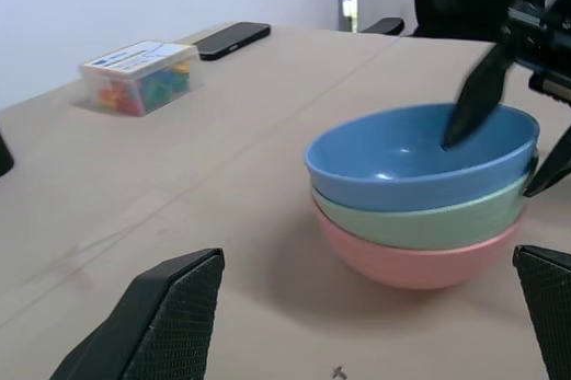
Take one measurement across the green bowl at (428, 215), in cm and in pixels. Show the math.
True size ≈ 10.2 cm
Edge pixels: (334, 222), (523, 208)
Apparent size = √((523 − 334)² + (222 − 208)²) = 190 px
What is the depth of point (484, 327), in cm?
23.9
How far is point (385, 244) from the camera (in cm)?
23.1
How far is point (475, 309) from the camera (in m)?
0.248
